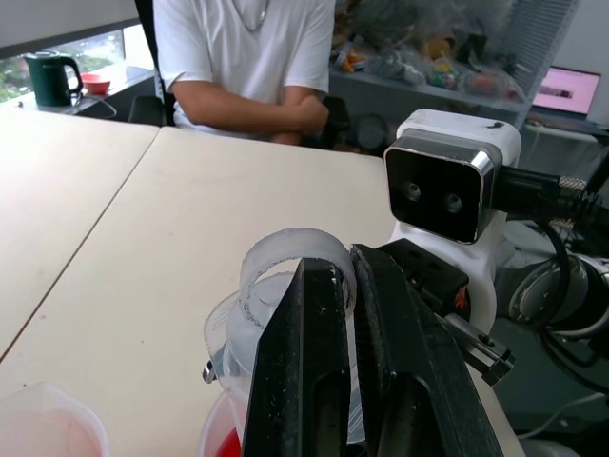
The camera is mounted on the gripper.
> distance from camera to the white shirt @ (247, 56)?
Looks like 85.3 centimeters.
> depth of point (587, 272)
About 24.7 centimeters.
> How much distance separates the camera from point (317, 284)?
7.6 centimeters from the camera.
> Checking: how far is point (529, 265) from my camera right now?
22.5 centimeters.
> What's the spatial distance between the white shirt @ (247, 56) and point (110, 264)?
65.8 centimeters
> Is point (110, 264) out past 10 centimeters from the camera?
yes
